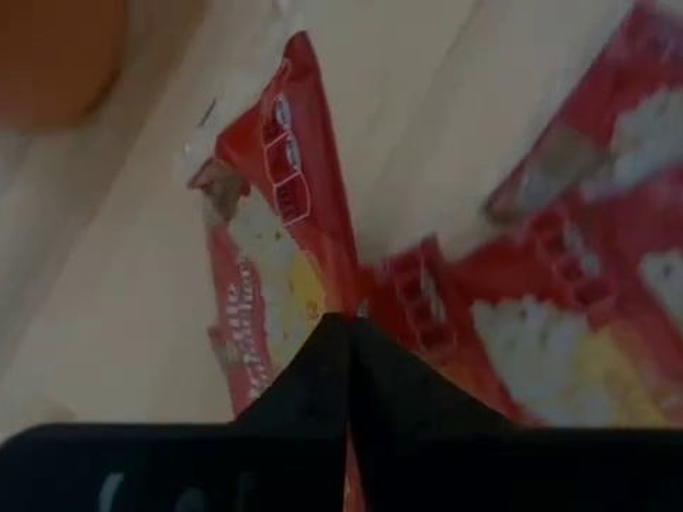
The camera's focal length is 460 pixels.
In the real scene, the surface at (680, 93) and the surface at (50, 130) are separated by 292 mm, point to point.
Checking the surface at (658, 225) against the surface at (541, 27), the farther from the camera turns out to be the surface at (541, 27).
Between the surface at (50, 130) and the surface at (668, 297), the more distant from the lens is the surface at (50, 130).
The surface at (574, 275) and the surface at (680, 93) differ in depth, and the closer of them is the surface at (574, 275).
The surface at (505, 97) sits 218 mm from the camera.
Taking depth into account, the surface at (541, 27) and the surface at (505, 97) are 38 mm apart.
